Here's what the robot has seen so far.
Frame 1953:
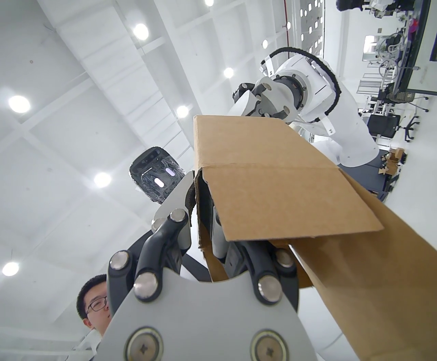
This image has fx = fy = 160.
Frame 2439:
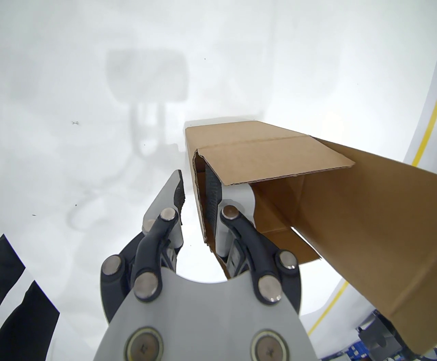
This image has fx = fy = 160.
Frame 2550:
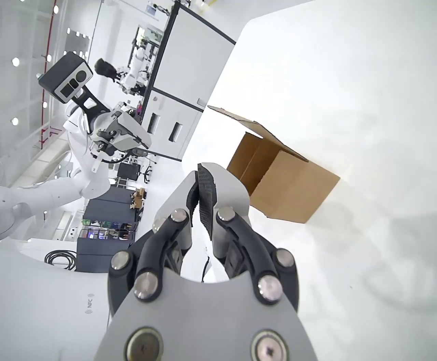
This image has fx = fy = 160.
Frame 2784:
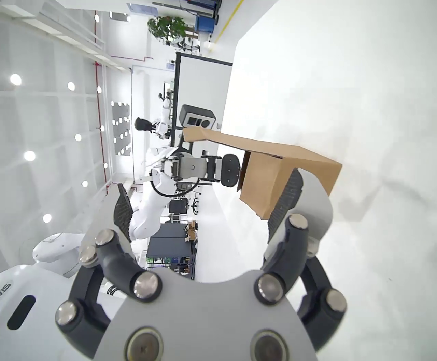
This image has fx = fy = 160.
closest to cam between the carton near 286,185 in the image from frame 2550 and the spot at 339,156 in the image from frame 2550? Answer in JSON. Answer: {"value": "carton near 286,185 in the image from frame 2550"}
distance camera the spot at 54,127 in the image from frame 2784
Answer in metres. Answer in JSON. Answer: {"value_m": 3.91}
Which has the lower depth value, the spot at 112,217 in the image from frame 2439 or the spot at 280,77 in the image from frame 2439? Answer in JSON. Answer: {"value": "spot at 280,77 in the image from frame 2439"}
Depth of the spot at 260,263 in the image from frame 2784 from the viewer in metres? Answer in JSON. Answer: {"value_m": 0.33}
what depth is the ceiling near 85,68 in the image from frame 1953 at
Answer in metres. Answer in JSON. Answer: {"value_m": 2.80}
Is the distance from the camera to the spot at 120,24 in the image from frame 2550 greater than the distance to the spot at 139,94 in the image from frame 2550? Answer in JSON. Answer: {"value": true}
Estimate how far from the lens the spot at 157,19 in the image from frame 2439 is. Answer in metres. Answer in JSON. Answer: {"value_m": 0.14}
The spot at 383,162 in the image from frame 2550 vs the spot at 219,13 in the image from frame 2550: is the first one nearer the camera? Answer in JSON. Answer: {"value": true}
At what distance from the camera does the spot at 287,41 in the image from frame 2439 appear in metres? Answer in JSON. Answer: {"value_m": 0.16}
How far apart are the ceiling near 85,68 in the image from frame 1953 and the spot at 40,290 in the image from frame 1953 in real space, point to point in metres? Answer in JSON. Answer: {"value_m": 4.73}
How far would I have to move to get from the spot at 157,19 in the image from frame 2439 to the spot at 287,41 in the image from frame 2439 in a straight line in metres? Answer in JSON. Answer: {"value_m": 0.13}
